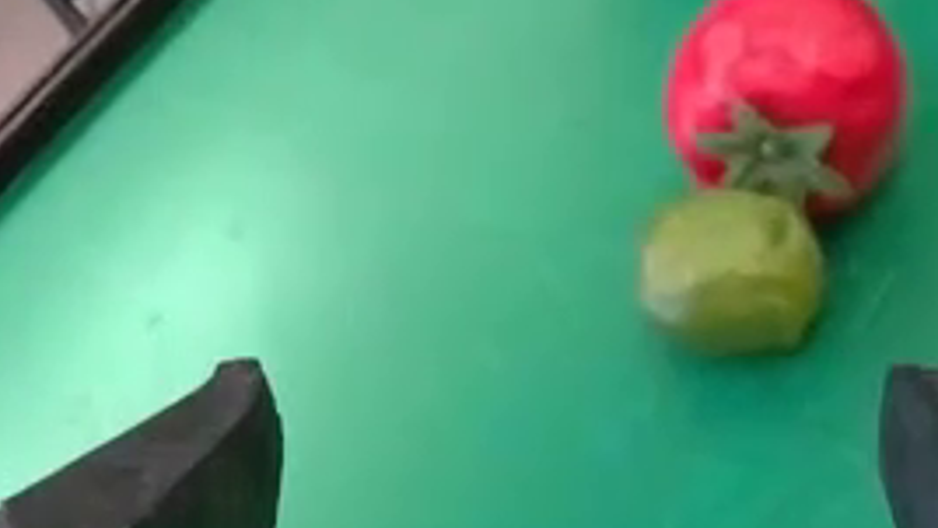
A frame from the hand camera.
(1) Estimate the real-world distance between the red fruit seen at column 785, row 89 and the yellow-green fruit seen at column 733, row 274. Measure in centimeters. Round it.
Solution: 5 centimeters.
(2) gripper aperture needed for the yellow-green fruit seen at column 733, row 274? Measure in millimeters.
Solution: 50 millimeters.
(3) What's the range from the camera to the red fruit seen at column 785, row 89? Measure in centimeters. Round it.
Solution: 30 centimeters.
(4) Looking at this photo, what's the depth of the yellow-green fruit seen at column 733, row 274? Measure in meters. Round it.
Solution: 0.30 meters.
